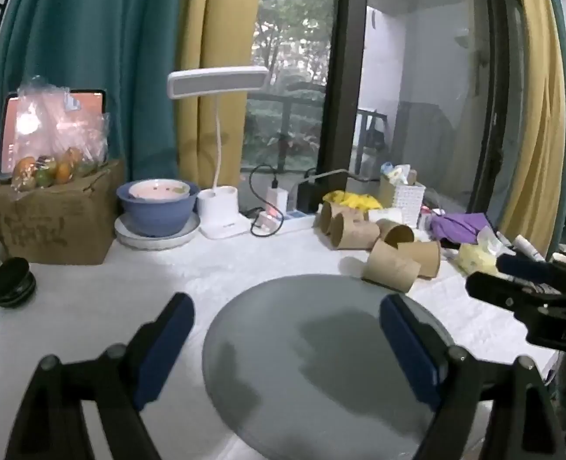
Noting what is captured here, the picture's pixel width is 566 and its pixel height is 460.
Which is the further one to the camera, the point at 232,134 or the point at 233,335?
the point at 232,134

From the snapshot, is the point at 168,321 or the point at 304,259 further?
the point at 304,259

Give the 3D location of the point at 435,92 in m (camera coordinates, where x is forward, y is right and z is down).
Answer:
(0.765, 0.556, -0.501)

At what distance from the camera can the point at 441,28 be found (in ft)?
2.12

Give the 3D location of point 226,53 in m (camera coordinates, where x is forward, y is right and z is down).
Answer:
(0.418, -0.108, -0.332)

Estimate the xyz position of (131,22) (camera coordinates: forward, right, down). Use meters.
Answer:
(0.364, -0.318, -0.435)

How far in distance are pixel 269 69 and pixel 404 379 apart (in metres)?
0.70

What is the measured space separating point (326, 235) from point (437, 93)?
2.369 ft

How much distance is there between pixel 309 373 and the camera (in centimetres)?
24.8

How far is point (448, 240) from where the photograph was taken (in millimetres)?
554

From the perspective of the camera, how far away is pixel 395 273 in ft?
1.25

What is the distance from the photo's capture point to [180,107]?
1.490ft

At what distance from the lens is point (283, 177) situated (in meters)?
0.74

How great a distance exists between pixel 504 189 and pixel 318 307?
1313 mm

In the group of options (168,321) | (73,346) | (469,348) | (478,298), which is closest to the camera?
(168,321)

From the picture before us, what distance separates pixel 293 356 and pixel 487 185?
123.7cm

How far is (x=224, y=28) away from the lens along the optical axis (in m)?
0.39

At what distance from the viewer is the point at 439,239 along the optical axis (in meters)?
0.56

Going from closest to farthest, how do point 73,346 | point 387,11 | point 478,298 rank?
point 478,298 < point 73,346 < point 387,11

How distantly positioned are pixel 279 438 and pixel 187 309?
16.2 centimetres

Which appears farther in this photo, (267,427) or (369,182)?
(369,182)

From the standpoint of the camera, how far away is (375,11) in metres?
0.56

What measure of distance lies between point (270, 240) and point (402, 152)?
58.9 centimetres
